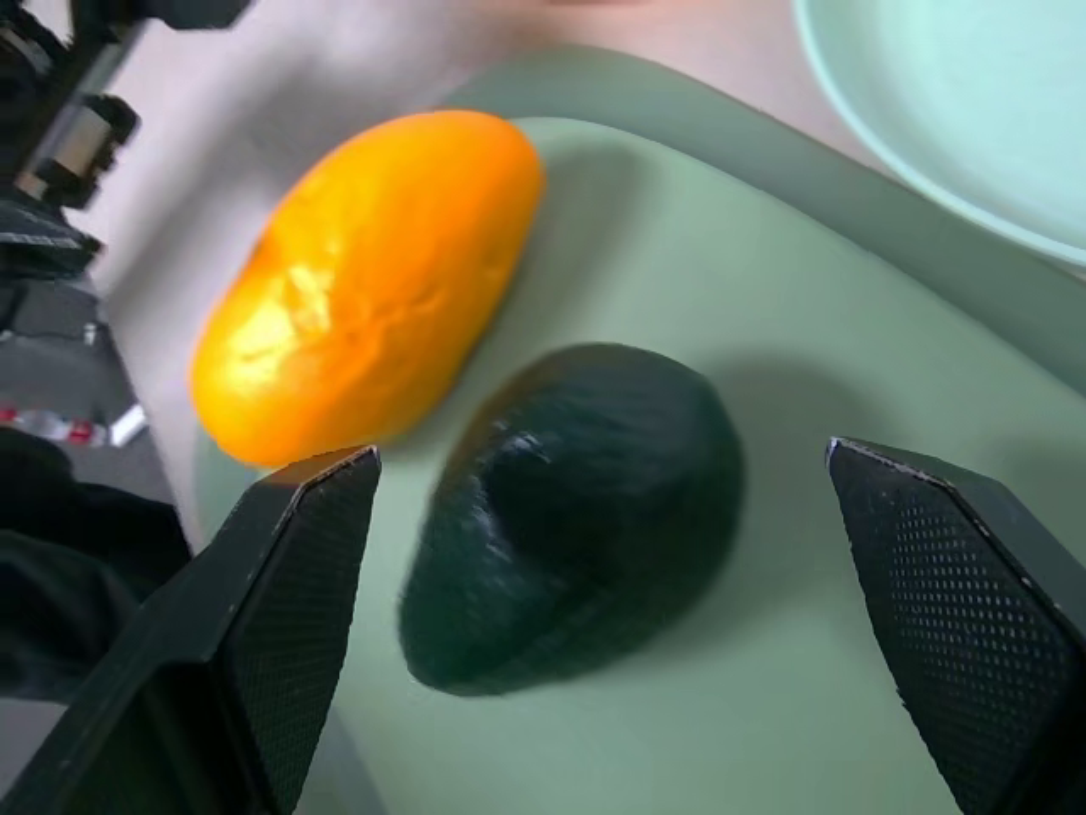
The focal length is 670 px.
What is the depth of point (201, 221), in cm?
28.8
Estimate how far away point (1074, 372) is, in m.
0.122
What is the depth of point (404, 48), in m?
0.249
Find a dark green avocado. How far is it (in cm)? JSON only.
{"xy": [579, 525], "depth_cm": 10.9}
